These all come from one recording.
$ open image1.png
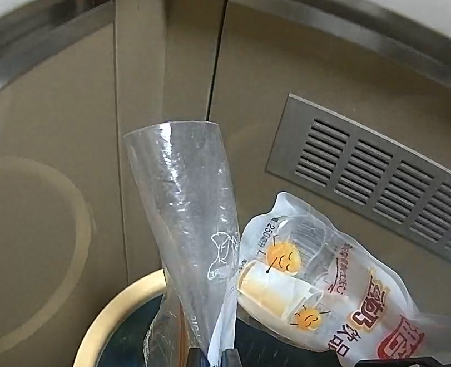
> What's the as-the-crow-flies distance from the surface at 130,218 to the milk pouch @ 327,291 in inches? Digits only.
9.6
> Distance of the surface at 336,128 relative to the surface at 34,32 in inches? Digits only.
9.0
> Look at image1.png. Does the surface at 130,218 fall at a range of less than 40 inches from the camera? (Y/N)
Y
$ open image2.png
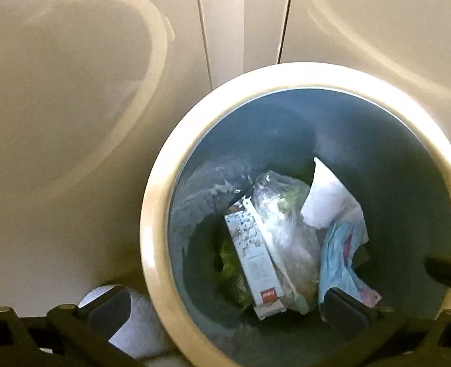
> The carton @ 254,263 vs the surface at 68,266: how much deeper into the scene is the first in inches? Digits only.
4.6
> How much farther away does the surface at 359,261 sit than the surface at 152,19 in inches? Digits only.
6.2
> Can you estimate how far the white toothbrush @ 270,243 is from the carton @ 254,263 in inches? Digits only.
1.2
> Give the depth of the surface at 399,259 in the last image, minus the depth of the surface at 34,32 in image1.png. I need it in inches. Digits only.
3.1
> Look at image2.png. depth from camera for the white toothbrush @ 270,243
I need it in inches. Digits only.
13.1
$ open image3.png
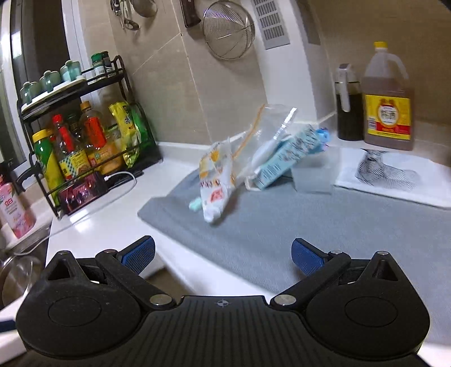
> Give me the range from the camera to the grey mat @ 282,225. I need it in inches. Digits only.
10.4
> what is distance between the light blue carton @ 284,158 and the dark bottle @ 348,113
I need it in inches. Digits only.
11.2
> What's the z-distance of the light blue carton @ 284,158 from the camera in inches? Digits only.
12.7
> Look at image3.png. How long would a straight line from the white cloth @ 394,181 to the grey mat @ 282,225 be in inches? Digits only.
8.3
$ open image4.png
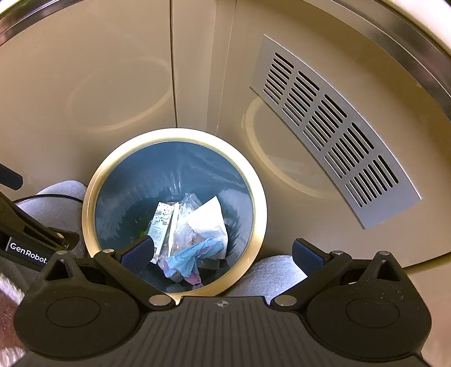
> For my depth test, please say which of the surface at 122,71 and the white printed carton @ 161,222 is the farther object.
white printed carton @ 161,222
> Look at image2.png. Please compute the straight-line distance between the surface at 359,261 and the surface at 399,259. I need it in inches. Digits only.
2.6
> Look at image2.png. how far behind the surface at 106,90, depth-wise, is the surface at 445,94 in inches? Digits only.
2.3
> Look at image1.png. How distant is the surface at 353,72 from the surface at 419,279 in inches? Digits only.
8.7
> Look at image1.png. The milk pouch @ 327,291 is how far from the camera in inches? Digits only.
9.7
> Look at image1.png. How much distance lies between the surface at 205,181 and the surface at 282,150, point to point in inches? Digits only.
8.4
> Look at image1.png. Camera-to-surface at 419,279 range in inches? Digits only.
14.7
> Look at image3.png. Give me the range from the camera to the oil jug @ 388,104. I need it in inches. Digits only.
13.4
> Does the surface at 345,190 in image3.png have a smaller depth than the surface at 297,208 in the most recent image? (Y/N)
Y
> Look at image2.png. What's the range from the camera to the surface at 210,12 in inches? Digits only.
9.1
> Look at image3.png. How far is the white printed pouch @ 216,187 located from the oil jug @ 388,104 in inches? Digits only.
16.9
